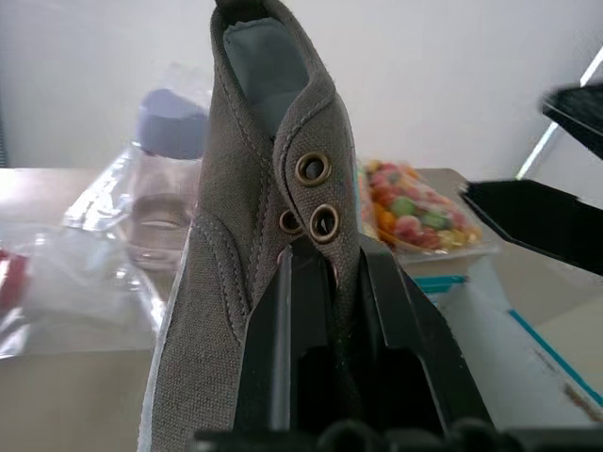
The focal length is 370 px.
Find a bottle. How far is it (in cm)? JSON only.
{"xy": [172, 126], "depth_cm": 23.5}
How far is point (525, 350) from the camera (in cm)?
24.8
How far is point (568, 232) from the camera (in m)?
0.162
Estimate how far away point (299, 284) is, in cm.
6.9
